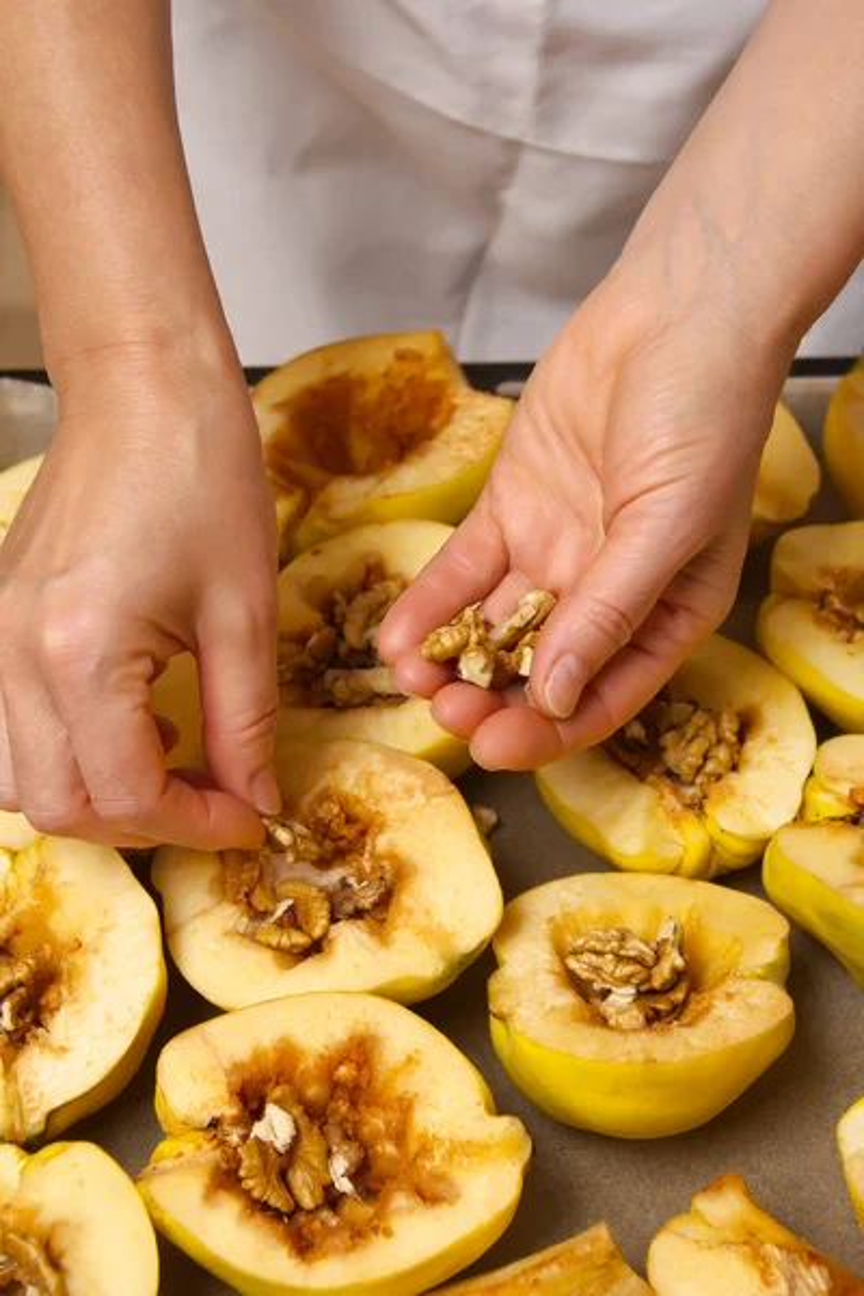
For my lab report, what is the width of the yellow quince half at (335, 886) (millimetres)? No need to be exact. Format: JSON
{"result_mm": 90}
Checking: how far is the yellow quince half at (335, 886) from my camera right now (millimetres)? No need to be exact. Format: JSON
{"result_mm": 667}
